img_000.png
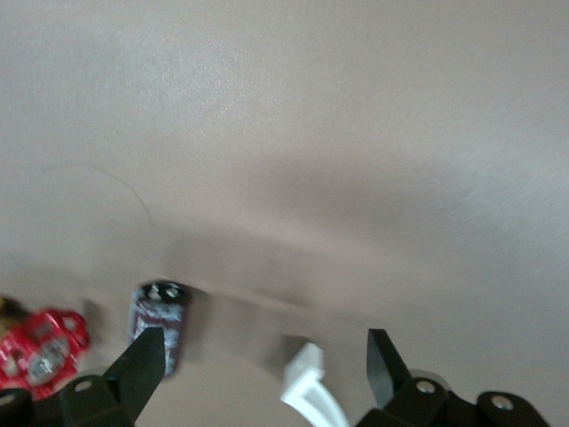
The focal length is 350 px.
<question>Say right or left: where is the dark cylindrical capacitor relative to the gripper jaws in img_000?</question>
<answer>left</answer>
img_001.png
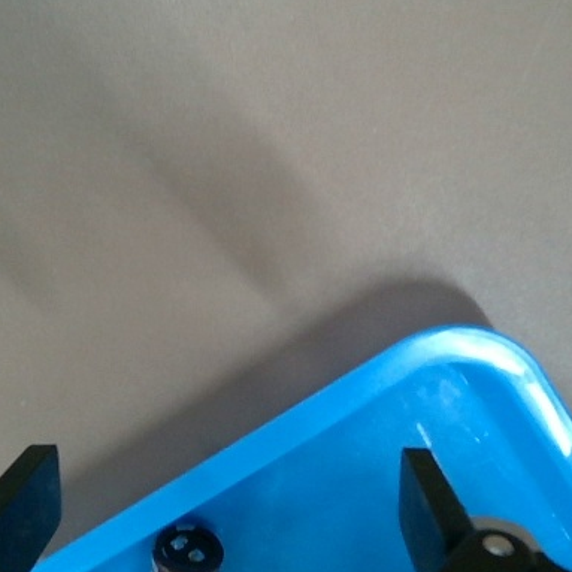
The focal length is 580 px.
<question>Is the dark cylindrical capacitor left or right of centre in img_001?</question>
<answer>left</answer>
